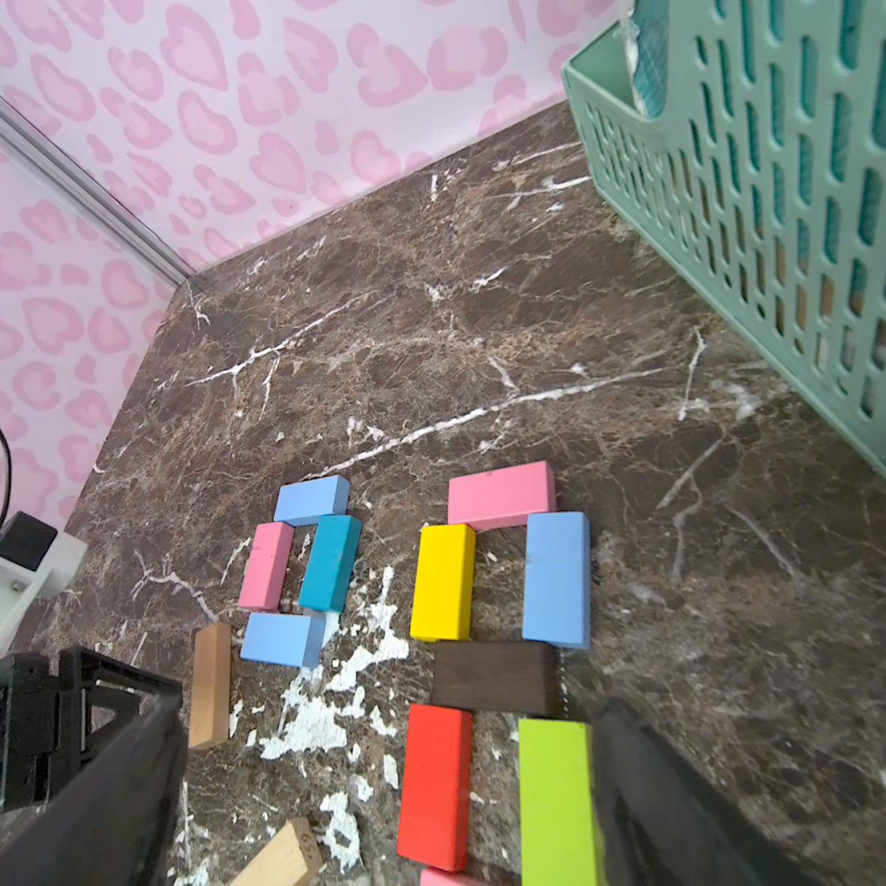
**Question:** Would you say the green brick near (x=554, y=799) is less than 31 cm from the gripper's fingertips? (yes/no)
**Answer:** Yes

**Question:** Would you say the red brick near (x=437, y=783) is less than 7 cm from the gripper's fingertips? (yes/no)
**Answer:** No

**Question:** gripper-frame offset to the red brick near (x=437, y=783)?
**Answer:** 2.5 cm right, 15.3 cm down, 8.3 cm forward

